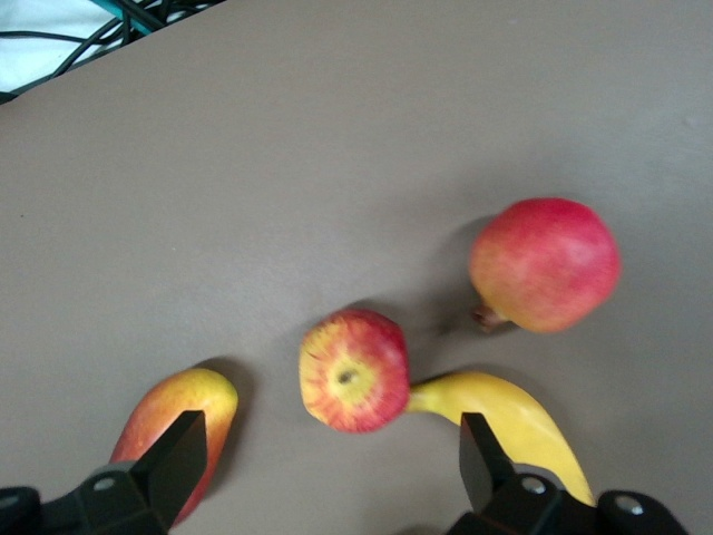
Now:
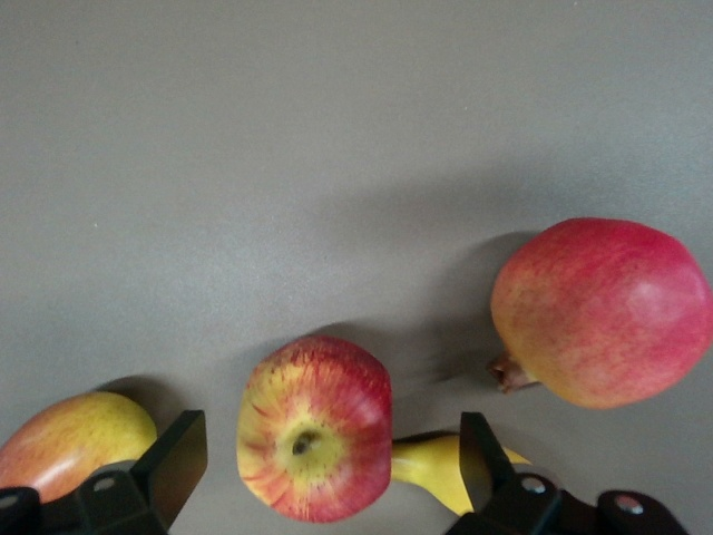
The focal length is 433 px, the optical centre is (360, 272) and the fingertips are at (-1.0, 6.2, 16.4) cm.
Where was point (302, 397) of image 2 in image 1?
[342, 344]
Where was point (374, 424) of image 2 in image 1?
[393, 357]
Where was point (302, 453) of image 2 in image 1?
[346, 383]
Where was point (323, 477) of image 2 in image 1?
[363, 398]
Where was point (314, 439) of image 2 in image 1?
[353, 374]
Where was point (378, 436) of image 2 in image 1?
[397, 364]
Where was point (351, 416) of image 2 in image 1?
[377, 353]
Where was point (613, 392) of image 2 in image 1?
[553, 315]
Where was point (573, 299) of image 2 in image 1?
[517, 255]
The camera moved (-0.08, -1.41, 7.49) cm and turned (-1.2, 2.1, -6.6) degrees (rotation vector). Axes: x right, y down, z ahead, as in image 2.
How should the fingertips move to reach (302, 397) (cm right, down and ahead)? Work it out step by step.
Match in image 1: (342, 344)
Lens distortion: small
Without the rotation = (342, 344) rotated by (1.2, -2.1, 6.6) degrees = (319, 331)
Disparity in y = 331 - 397 = -66 px
Pixels from centre = 331 - 272 = 59 px
Depth = (focal length · move down - pixels from centre · move ahead) / disparity = (433 · (-1.41) - 59 · 7.49) / (-66) = (-610.53 - 441.91) / (-66) = -1052.44 / (-66) = 15.9 cm
Right of the camera = (x - centre x) · depth / focal length = (302 - 360) · 15.9 / 433 = -2.1 cm
Down from the camera = (y - centre y) · depth / focal length = (397 - 272) · 15.9 / 433 = 4.6 cm
Offset = (right, down, depth) - fingertips = (-2.1, 4.6, 15.9) - (-1.0, 6.2, 16.4) = (-1.1, -1.6, -0.5) cm
Between the fingers? maybe
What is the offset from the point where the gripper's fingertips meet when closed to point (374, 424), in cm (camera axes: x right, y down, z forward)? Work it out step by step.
Match in image 1: (393, 357)
Lens distortion: small
Without the rotation = (393, 357) rotated by (1.2, -2.1, 6.6) degrees = (368, 350)
Disparity in y = 350 - 424 = -74 px
Pixels from centre = 350 - 272 = 78 px
Depth = (focal length · move down - pixels from centre · move ahead) / disparity = (433 · (-1.41) - 78 · 7.49) / (-74) = (-610.53 - 584.22) / (-74) = -1194.75 / (-74) = 16.1 cm
Right of the camera = (x - centre x) · depth / focal length = (374 - 360) · 16.1 / 433 = 0.5 cm
Down from the camera = (y - centre y) · depth / focal length = (424 - 272) · 16.1 / 433 = 5.7 cm
Offset = (right, down, depth) - fingertips = (0.5, 5.7, 16.1) - (-1.0, 6.2, 16.4) = (1.5, -0.5, -0.3) cm
Between the fingers? yes
